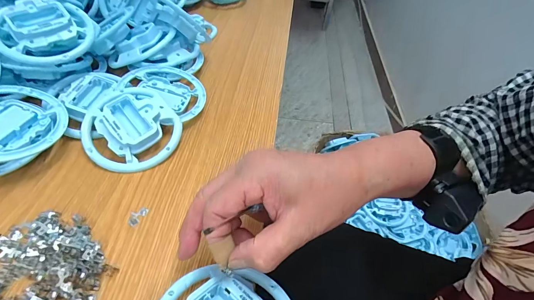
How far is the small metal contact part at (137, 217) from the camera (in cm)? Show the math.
Edges: (145, 207), (128, 224)
Actual size ≈ 2.3 cm
Size in pixels = √((145 − 128)² + (224 − 207)²) = 24 px
Focal length ≈ 300 px
Depth = focal length × actual size ÷ size in pixels = 300 × 2.3 ÷ 24 = 28.8 cm
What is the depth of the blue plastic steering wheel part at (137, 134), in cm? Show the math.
Edges: (80, 129), (182, 129)
Actual size ≈ 11.4 cm
Size in pixels = 182 − 80 = 102 px
Depth = focal length × actual size ÷ size in pixels = 300 × 11.4 ÷ 102 = 33.5 cm
